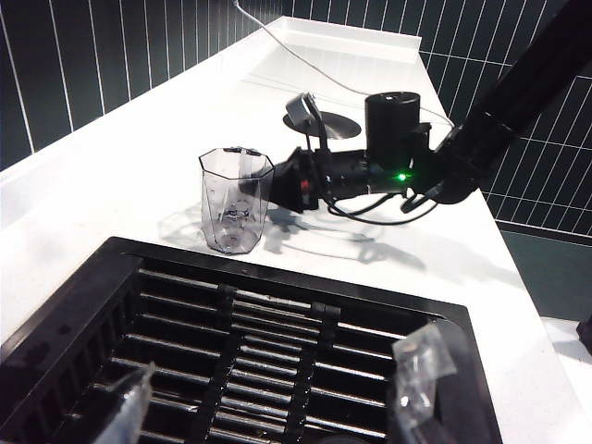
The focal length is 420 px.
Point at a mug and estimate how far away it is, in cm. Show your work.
Pixel: (234, 199)
Opposite edges: (235, 148), (235, 254)
Apparent size = 254 - 148 = 106 px
Actual size ≈ 12.1 cm
Distance = focal length × actual size / apparent size = 420 × 12.1 / 106 = 47.9 cm
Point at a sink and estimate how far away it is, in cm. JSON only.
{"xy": [277, 314], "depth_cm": 43.7}
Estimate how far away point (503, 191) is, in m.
1.994
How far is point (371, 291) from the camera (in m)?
0.445
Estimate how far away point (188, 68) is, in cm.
88.8
